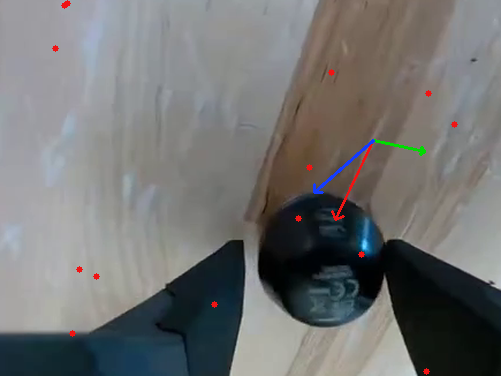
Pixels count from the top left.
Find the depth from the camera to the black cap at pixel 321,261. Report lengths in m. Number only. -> 0.090
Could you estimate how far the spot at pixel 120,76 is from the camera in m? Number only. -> 0.089
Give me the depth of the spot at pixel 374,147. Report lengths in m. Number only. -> 0.097
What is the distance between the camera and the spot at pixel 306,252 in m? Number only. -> 0.091
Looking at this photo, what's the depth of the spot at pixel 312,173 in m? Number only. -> 0.099
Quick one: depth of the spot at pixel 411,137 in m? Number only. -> 0.097
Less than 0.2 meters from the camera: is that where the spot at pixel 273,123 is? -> yes
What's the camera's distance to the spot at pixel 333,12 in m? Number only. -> 0.085
